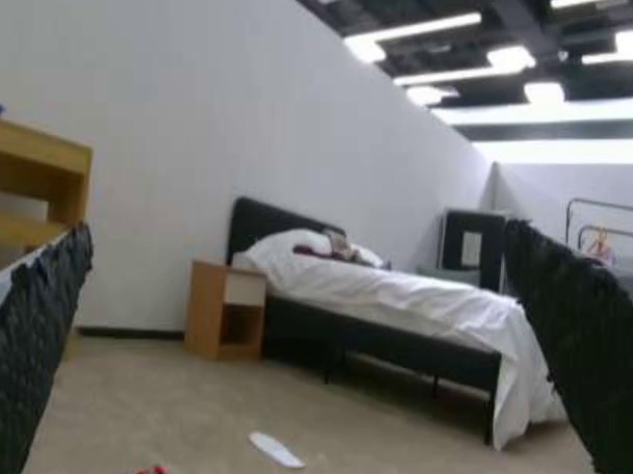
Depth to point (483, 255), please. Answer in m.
5.57 m
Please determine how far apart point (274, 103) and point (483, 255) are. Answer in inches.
112 in
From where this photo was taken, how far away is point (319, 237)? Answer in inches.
142 in
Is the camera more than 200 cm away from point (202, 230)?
Yes
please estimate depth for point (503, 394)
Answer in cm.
232 cm
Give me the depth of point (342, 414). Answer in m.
2.35 m
